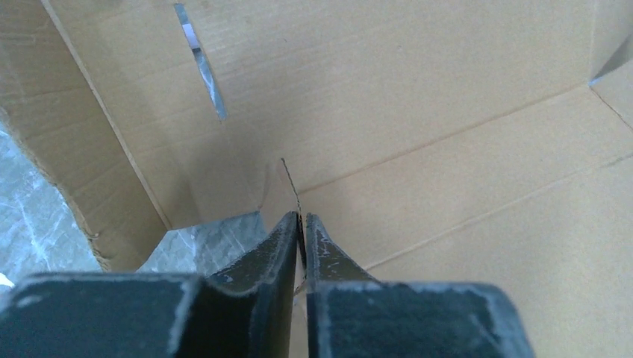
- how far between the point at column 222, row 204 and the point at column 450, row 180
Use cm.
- 16.3 cm
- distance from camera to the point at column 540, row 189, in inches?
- 9.1 in
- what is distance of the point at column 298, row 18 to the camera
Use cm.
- 19.0 cm
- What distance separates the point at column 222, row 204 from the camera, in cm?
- 21.8 cm
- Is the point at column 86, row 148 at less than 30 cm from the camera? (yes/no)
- yes
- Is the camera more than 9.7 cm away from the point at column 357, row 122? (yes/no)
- yes
